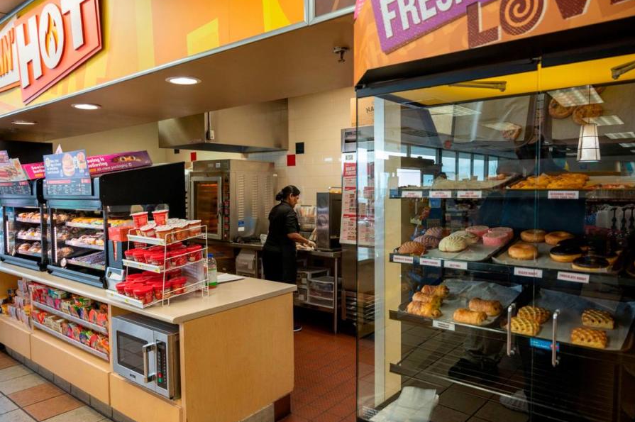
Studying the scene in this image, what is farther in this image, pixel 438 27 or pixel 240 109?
pixel 240 109

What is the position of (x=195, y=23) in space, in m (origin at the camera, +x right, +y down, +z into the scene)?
(-0.75, -1.16, 2.65)

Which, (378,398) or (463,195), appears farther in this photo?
(378,398)

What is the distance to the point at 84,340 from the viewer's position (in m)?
3.35

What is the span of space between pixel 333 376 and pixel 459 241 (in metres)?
2.37

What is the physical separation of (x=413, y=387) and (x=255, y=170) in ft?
15.1

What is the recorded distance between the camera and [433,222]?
86.8 inches

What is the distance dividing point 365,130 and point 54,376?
11.6 feet

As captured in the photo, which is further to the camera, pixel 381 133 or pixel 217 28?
pixel 217 28

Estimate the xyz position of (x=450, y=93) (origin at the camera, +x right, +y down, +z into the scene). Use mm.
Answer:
(614, -545, 1991)

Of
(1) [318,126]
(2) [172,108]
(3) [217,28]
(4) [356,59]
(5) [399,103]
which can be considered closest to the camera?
(4) [356,59]

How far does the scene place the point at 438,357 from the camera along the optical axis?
2262mm

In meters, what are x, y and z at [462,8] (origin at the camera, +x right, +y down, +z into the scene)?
(0.47, -0.65, 1.38)

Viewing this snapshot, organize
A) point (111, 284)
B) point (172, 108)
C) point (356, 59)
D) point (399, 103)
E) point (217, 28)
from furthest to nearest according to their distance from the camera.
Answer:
point (172, 108)
point (111, 284)
point (217, 28)
point (399, 103)
point (356, 59)

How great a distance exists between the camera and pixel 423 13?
147 cm

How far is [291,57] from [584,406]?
2395 mm

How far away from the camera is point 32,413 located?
3256 millimetres

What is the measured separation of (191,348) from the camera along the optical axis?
2.51 m

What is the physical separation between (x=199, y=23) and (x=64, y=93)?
181 cm

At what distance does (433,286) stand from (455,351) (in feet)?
1.38

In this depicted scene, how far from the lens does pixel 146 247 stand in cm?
310

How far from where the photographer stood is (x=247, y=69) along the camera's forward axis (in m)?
2.90

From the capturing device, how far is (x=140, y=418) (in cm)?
277
